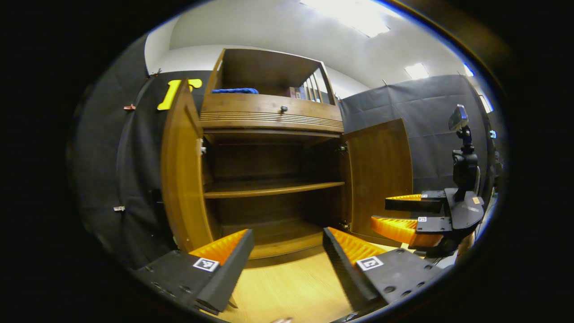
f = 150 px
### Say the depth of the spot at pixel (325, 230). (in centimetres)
13 cm.

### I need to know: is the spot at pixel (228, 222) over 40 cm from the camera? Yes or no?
Yes.

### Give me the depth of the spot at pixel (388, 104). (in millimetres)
814 mm.

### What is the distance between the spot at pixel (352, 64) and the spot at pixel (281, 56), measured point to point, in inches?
86 in.

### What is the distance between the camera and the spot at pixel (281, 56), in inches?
23 in.

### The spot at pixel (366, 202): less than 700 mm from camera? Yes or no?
Yes.

